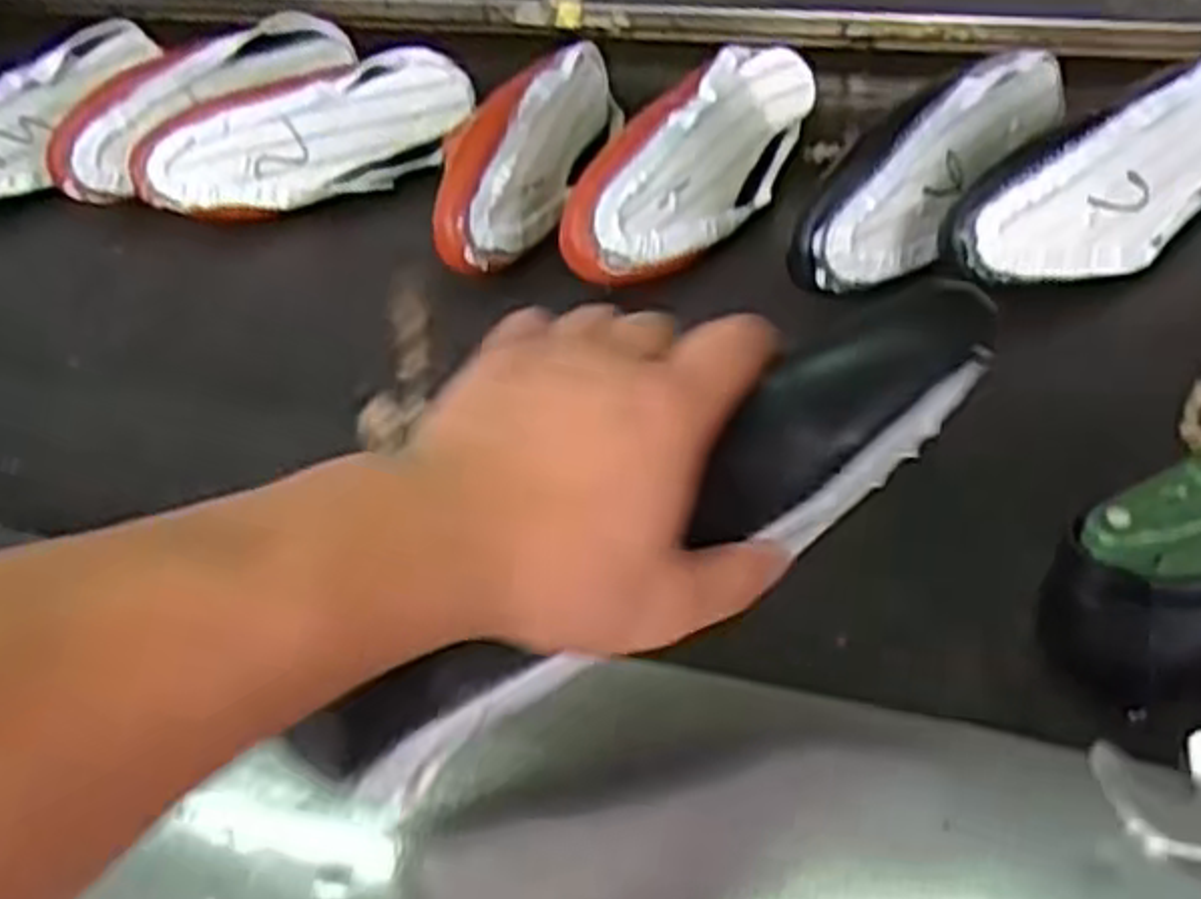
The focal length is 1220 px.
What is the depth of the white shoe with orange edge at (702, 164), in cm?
79.7
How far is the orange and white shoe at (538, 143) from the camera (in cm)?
84.5
